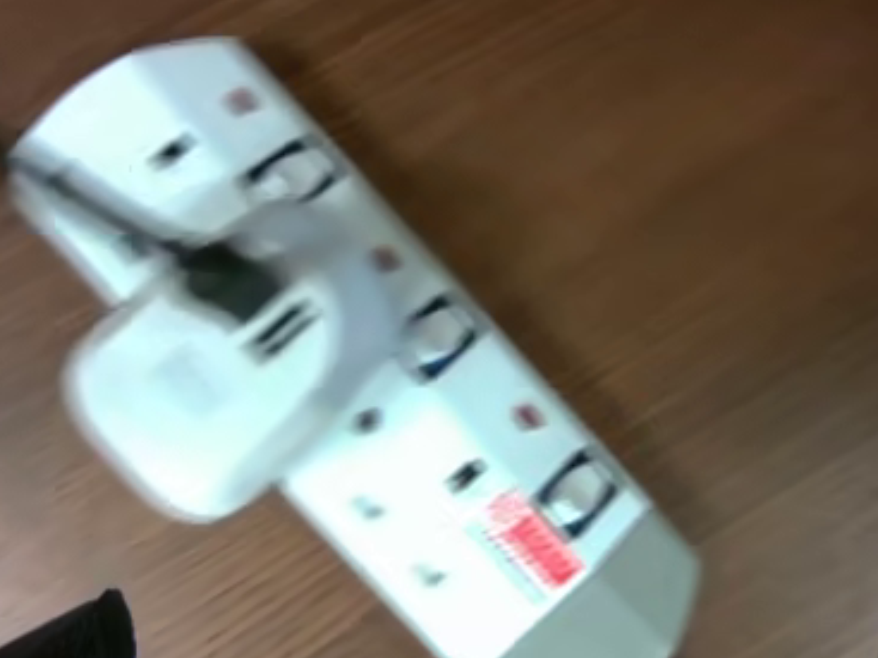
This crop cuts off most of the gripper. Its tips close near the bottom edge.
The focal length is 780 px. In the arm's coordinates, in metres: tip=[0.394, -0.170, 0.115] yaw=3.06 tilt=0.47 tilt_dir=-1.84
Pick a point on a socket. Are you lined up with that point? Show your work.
Socket: pixel (465, 455)
Where the gripper would land: (472, 509)
Offset right in the image ~ -0.001 m
Offset up in the image ~ 0.013 m
Image right, in the arm's axes = (cos(yaw), sin(yaw)) = (cos(3.06), sin(3.06)) = (-0.997, 0.082)
Image up, in the arm's axes = (-sin(yaw), cos(yaw)) = (-0.082, -0.997)
Move = offset right * image right + offset up * image up = -0.001 * (-0.997, 0.082) + 0.013 * (-0.082, -0.997) = (0.000, -0.013) m
New position = tip + move = (0.394, -0.170) + (0.000, -0.013) = (0.394, -0.183) m
Length of the move = sqrt(0.000**2 + (-0.013)**2) = 0.013 m
Lined up (within 0.02 m)? 0.013 < 0.02, so yes
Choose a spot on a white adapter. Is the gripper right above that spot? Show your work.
White adapter: pixel (199, 398)
Where the gripper would land: (472, 509)
Offset right in the image ~ -0.056 m
Offset up in the image ~ 0.027 m
Image right, in the arm's axes = (cos(yaw), sin(yaw)) = (cos(3.06), sin(3.06)) = (-0.997, 0.082)
Image up, in the arm's axes = (-sin(yaw), cos(yaw)) = (-0.082, -0.997)
Move = offset right * image right + offset up * image up = -0.056 * (-0.997, 0.082) + 0.027 * (-0.082, -0.997) = (0.054, -0.032) m
New position = tip + move = (0.394, -0.170) + (0.054, -0.032) = (0.448, -0.202) m
Length of the move = sqrt(0.054**2 + (-0.032)**2) = 0.063 m
Lined up (within 0.02 m)? 0.063 >= 0.02, so no
